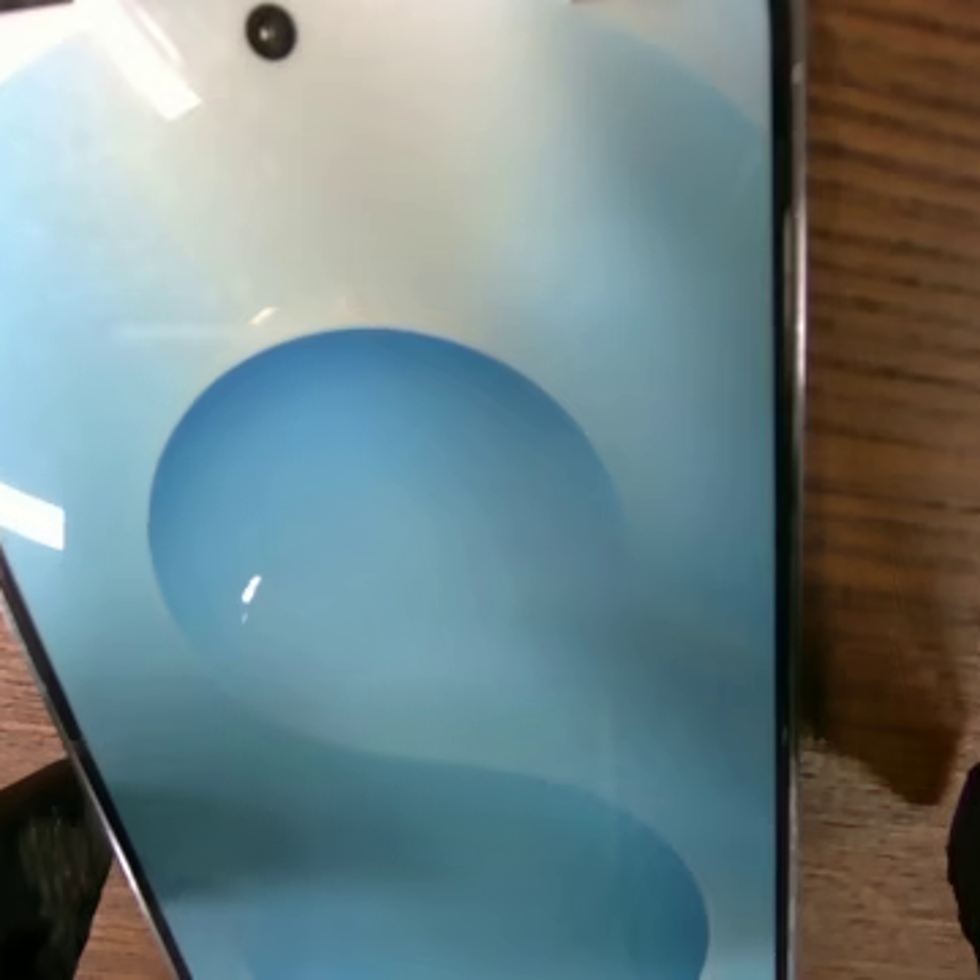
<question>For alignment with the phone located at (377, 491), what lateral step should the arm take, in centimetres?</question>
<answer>1.3 left</answer>
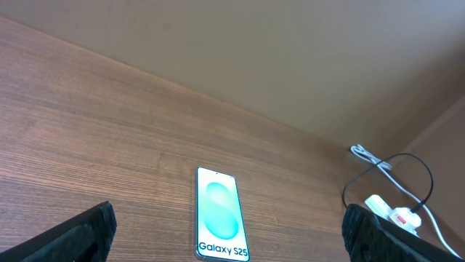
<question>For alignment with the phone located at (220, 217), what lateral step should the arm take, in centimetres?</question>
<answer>1.6 left</answer>
